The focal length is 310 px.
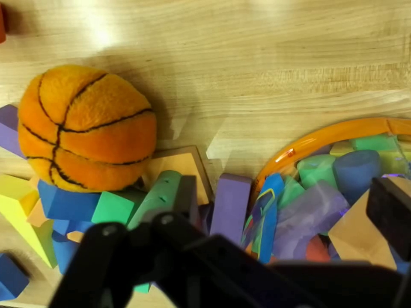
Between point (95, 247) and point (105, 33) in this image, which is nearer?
point (95, 247)

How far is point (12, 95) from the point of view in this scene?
0.42 m

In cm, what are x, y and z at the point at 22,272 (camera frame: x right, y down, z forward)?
(-33.8, 22.0, 60.8)

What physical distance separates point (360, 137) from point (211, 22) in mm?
191

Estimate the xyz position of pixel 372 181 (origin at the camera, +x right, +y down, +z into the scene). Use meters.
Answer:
(0.084, 0.014, 0.152)

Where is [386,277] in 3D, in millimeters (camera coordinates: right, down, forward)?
(51, 35, 86)

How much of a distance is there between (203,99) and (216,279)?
28.9cm

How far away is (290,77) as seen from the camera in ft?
1.05

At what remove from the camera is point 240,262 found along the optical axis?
0.279 feet

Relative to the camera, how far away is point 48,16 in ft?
1.16

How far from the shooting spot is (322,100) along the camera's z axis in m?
0.32

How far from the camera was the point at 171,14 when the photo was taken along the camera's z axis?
31.9 cm

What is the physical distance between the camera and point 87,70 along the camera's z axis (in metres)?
0.31

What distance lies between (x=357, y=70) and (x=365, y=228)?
15.9 cm

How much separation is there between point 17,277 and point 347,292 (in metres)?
0.65

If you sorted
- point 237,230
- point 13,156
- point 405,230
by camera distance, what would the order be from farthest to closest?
1. point 13,156
2. point 237,230
3. point 405,230

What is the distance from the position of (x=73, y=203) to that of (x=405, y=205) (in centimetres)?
32.9

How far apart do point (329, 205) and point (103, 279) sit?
0.718 feet

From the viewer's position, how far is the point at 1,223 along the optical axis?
55.5cm

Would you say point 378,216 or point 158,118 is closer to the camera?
point 378,216

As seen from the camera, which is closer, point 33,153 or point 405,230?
point 405,230

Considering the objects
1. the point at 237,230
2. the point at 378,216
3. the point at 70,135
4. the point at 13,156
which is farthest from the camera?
the point at 13,156

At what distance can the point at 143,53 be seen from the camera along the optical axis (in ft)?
1.14
